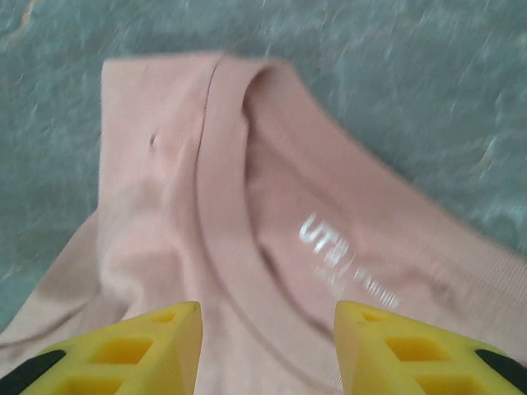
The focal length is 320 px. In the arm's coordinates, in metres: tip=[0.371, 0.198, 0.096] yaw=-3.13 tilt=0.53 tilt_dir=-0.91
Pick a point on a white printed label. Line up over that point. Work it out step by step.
White printed label: at (329, 243)
Where the gripper would land: (312, 264)
Offset right in the image ~ 0.008 m
Offset up in the image ~ 0.010 m
Image right, in the arm's axes = (cos(yaw), sin(yaw)) = (cos(-3.13), sin(-3.13)) = (-1.000, -0.012)
Image up, in the arm's axes = (-sin(yaw), cos(yaw)) = (0.012, -1.000)
Move = offset right * image right + offset up * image up = 0.008 * (-1.000, -0.012) + 0.010 * (0.012, -1.000) = (-0.008, -0.010) m
Target = tip + move = (0.371, 0.198) + (-0.008, -0.010) = (0.363, 0.188) m
Length of the move = sqrt((-0.008)**2 + (-0.010)**2) = 0.013 m
Lined up already (within 0.02 m)? 0.013 < 0.02, so yes
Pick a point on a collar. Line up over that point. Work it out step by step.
Collar: at (223, 214)
Where the gripper would land: (312, 264)
Offset right in the image ~ -0.043 m
Offset up in the image ~ 0.023 m
Image right, in the arm's axes = (cos(yaw), sin(yaw)) = (cos(-3.13), sin(-3.13)) = (-1.000, -0.012)
Image up, in the arm's axes = (-sin(yaw), cos(yaw)) = (0.012, -1.000)
Move = offset right * image right + offset up * image up = -0.043 * (-1.000, -0.012) + 0.023 * (0.012, -1.000) = (0.043, -0.022) m
Target = tip + move = (0.371, 0.198) + (0.043, -0.022) = (0.414, 0.176) m
Length of the move = sqrt(0.043**2 + (-0.022)**2) = 0.048 m
Lined up already (within 0.02 m)? 0.048 >= 0.02, so no
